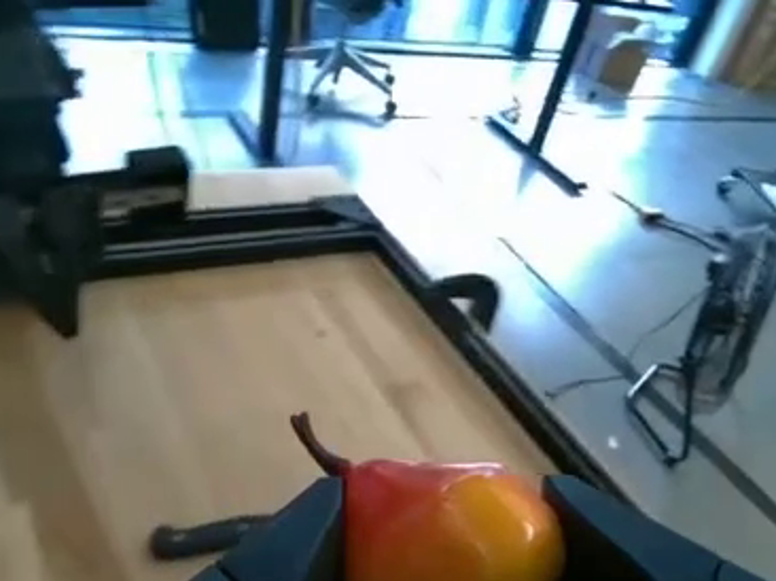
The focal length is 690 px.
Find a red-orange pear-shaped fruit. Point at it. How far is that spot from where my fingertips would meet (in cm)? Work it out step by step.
Where the fingertips would meet: pixel (456, 499), depth ≈ 10.9 cm
Red-orange pear-shaped fruit: pixel (452, 550), depth ≈ 8.6 cm
Ahead = object depth − fingertip depth = 8.6 − 10.9 = -2.3 cm
Right of the fingertips ≈ -0.3 cm
Down from the fingertips ≈ 0.3 cm
Distance = √(ahead² + right² + down²) = √((-2.3)² + (-0.3)² + 0.3²) = 2.3 cm
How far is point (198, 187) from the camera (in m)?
0.726
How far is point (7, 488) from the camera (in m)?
0.424
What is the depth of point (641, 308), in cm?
251.7
